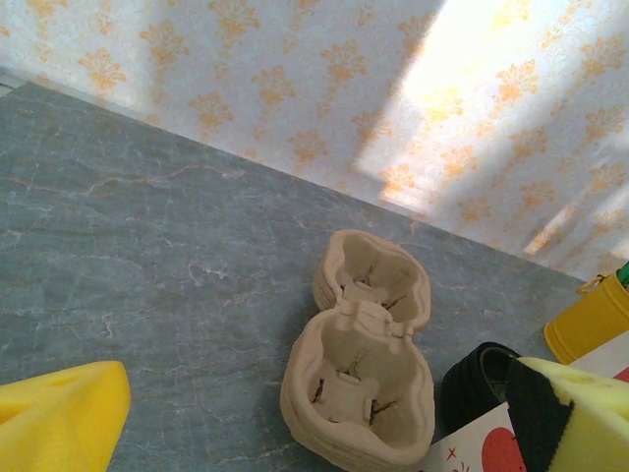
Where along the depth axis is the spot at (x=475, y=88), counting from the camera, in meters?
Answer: ~0.49m
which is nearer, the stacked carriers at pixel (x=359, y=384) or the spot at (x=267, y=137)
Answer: The stacked carriers at pixel (x=359, y=384)
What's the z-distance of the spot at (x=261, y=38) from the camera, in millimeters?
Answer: ~467mm
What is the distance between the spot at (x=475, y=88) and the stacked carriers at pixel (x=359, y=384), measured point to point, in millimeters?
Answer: ~401mm
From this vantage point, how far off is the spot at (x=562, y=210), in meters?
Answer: ~0.61m
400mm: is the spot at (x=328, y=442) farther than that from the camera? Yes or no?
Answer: No
